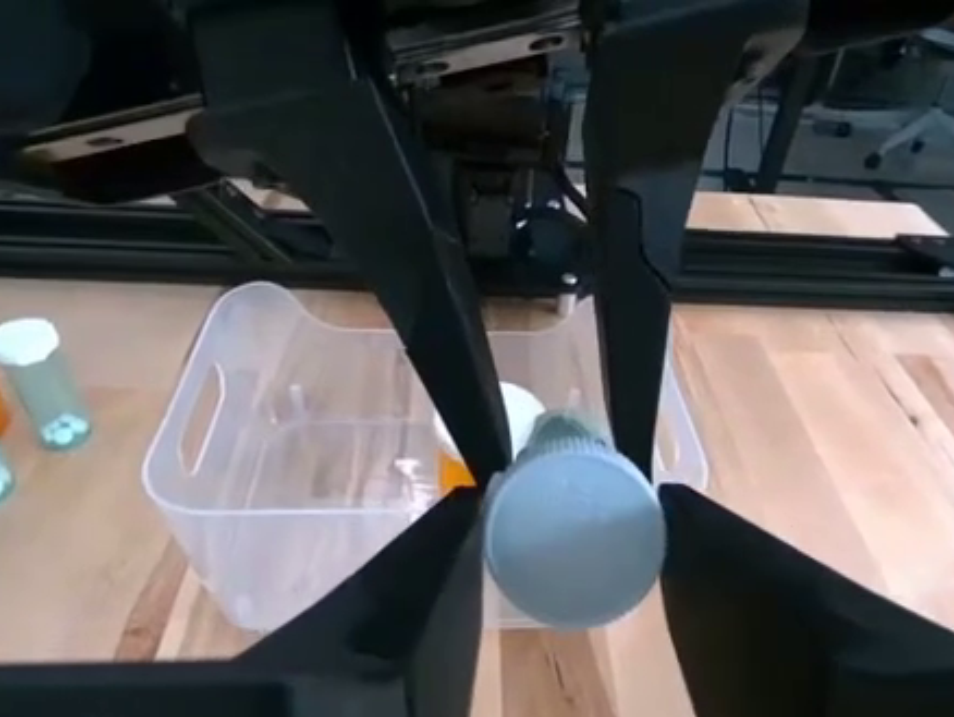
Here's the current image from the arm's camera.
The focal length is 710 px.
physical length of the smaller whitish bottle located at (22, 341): 6.4 cm
